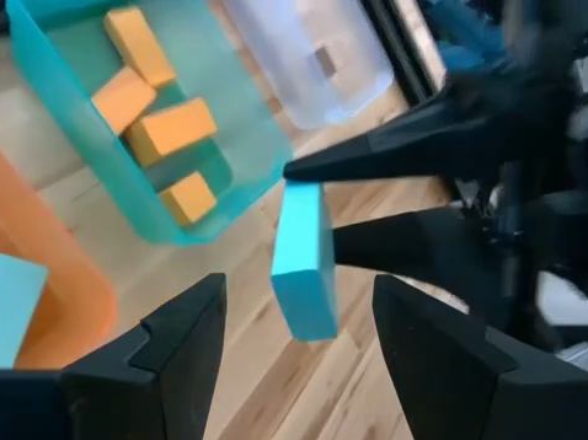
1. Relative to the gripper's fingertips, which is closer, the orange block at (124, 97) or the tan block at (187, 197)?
the tan block
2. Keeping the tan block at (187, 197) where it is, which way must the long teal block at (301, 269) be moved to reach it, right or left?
left
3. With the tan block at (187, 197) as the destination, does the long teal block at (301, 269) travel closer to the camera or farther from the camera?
farther
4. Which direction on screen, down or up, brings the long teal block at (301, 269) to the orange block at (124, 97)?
up
